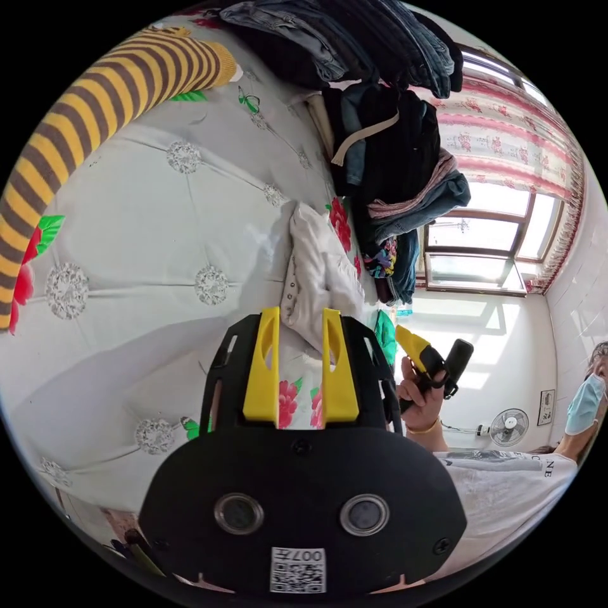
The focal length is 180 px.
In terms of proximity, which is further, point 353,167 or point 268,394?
point 353,167

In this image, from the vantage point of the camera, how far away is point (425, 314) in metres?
2.32

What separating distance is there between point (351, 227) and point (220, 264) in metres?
0.51

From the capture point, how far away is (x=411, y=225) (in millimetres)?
460

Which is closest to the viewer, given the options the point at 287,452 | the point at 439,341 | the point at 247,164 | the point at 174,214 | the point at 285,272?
the point at 287,452

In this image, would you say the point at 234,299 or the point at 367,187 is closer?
the point at 234,299

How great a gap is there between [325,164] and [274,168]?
0.24 meters

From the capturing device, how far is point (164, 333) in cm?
12.3

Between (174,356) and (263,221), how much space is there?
19.5cm

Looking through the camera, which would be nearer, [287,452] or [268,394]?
[287,452]

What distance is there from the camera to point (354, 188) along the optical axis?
42.5 centimetres

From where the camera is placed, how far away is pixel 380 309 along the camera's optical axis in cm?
109.7

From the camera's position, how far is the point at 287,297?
0.26 metres

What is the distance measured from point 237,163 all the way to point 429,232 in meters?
2.86

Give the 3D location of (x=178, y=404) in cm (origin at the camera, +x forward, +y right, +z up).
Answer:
(12.7, -12.0, -8.9)

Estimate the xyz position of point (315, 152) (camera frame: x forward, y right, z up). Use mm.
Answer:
(331, 22, 379)

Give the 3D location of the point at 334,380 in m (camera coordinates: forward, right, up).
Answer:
(0.073, 0.012, -0.031)

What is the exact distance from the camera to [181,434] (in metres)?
0.12

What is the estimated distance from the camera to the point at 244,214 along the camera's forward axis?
0.19 m

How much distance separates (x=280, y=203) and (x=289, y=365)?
25.8cm

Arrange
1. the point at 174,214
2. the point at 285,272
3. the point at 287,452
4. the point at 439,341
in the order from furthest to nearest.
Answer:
1. the point at 439,341
2. the point at 285,272
3. the point at 174,214
4. the point at 287,452

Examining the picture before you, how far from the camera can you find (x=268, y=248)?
232 millimetres
